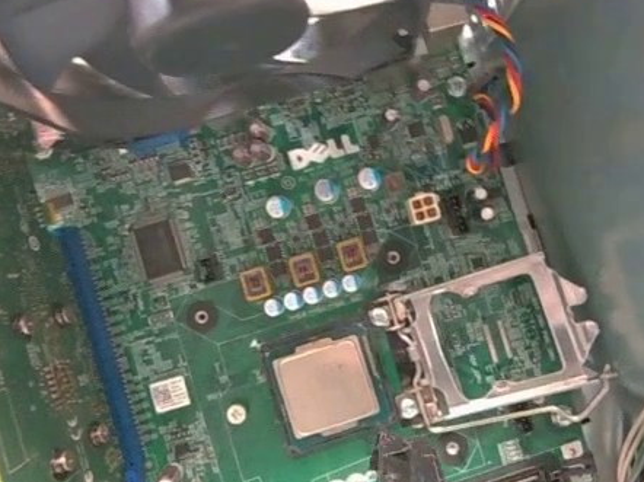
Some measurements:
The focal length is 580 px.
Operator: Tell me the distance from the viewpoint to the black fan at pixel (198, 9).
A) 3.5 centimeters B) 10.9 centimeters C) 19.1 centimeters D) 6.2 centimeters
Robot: B) 10.9 centimeters
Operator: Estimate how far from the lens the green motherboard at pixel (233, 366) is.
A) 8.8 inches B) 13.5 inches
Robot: A) 8.8 inches
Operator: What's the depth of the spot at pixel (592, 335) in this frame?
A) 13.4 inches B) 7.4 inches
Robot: B) 7.4 inches
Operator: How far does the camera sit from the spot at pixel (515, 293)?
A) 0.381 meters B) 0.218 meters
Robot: B) 0.218 meters
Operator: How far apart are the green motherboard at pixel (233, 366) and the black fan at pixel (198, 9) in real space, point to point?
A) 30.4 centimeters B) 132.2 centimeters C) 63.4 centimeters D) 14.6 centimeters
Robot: D) 14.6 centimeters
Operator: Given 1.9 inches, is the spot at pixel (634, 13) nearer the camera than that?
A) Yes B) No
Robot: B) No
